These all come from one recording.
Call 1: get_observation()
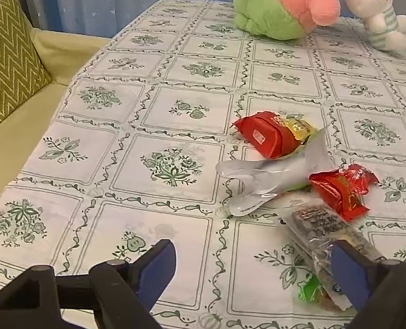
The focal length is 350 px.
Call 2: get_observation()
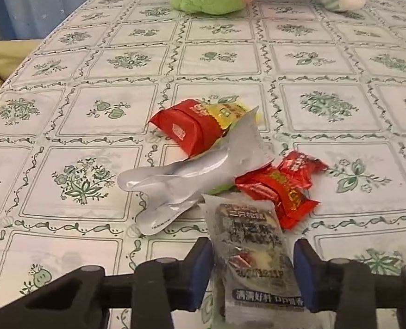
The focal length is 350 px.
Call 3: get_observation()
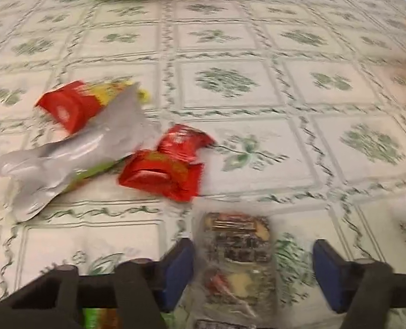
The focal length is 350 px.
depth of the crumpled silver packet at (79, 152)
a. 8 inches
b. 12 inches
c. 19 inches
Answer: a
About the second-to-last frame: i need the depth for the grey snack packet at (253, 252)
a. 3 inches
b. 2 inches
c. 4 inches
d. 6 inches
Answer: d
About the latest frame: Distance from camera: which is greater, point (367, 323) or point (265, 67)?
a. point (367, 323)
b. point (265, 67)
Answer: b
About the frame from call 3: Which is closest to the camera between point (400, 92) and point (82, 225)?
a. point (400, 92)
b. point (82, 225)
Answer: b
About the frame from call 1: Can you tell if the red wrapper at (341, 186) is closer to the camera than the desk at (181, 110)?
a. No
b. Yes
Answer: b
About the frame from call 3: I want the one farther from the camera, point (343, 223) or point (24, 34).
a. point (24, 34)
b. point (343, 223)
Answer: a
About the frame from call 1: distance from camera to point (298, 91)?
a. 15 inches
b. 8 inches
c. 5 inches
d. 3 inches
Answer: a
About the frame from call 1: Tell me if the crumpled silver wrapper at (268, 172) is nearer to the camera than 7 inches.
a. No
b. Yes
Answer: a
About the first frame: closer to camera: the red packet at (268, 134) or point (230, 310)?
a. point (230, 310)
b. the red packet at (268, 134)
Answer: a
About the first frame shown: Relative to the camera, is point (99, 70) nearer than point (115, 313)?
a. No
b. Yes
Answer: a
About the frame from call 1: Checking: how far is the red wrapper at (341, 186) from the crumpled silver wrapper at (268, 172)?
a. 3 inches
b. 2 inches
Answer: b
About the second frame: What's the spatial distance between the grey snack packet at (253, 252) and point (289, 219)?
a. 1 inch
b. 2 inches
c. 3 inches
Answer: c
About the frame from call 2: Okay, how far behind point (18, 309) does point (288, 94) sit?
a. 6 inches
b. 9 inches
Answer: b
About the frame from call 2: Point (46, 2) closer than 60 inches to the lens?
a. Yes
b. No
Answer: a
